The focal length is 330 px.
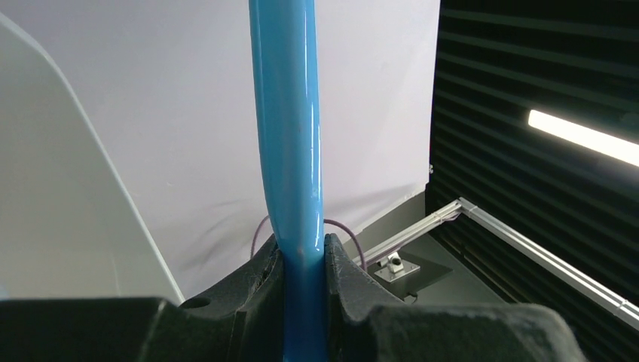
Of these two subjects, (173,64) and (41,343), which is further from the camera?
(173,64)

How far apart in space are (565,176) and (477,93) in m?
0.836

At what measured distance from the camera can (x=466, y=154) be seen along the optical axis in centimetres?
272.8

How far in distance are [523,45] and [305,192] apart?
7.657 feet

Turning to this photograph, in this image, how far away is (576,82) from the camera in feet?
5.789

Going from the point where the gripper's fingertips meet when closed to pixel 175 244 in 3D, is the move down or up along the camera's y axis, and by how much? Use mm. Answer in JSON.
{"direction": "down", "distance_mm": 110}

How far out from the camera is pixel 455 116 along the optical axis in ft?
8.689

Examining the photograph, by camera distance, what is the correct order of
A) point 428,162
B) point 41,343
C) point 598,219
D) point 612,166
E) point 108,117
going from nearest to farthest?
point 41,343 < point 108,117 < point 428,162 < point 612,166 < point 598,219

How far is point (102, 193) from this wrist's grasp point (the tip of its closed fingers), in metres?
0.265

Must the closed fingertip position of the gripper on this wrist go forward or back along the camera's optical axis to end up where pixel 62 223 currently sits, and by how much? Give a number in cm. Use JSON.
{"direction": "forward", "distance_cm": 15.5}

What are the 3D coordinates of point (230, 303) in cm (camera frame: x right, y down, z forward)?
(-2.0, 2.6, 6.9)

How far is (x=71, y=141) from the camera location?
0.302 m

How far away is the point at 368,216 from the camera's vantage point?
1.100m

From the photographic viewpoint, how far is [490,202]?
9.029ft

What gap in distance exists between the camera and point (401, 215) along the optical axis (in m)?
3.426

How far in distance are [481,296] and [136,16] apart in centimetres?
359.1

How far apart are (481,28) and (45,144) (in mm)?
2445

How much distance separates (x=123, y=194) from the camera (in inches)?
12.46

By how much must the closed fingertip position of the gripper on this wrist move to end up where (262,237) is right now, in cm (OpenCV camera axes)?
(-14.7, 11.0, 66.6)

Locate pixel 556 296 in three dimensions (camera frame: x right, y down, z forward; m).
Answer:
(1.878, 0.906, 2.590)

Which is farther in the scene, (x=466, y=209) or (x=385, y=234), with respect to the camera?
(x=385, y=234)

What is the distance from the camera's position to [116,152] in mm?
579

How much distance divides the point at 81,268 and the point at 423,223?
0.926 m

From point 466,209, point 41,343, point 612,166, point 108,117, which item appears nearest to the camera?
point 41,343

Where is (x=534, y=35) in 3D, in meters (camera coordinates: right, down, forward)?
(1.210, -0.857, 1.842)

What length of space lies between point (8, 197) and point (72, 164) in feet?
0.186

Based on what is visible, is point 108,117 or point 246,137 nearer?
point 108,117
